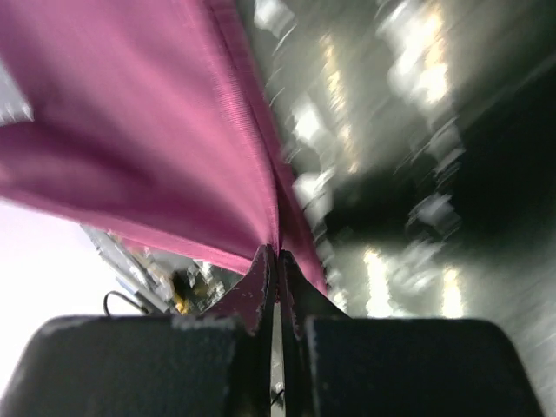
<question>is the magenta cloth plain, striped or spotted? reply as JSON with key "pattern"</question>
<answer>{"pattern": "plain"}</answer>
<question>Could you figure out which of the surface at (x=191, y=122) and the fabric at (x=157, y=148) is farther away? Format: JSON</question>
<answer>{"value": "fabric at (x=157, y=148)"}</answer>
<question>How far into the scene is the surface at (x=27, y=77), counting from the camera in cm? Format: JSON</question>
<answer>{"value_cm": 22.8}</answer>
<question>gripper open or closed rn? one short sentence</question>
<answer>The gripper is closed.</answer>
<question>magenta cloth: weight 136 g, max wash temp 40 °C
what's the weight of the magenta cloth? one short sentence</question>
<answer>The magenta cloth weighs 136 g.</answer>
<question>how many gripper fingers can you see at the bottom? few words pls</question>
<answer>Two fingers</answer>
